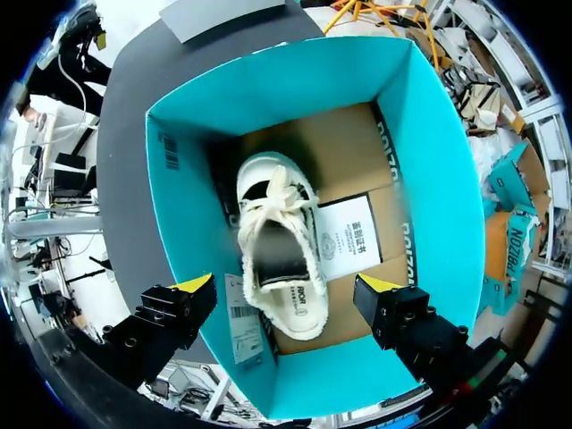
- How much more distant than the box at column 429, row 179 is the white card at column 350, row 236, in cm? Tell me briefly.
- The gap is 9.2 cm.
- the depth at the paper tag at column 243, row 323, in cm? Tell me briefly.
- Roughly 20.1 cm.
- Between the paper tag at column 243, row 323 and the spot at column 198, row 154, how far is it, in cm? Tell me briefly.
- That's roughly 22.3 cm.
- is the spot at column 146, row 179 more distant from the lens than the spot at column 198, row 154
Yes or no?
- Yes
- Checking: how far is the spot at column 204, row 191 from my camera right now, in cm? Tell me briefly.
- About 21.4 cm from the camera.
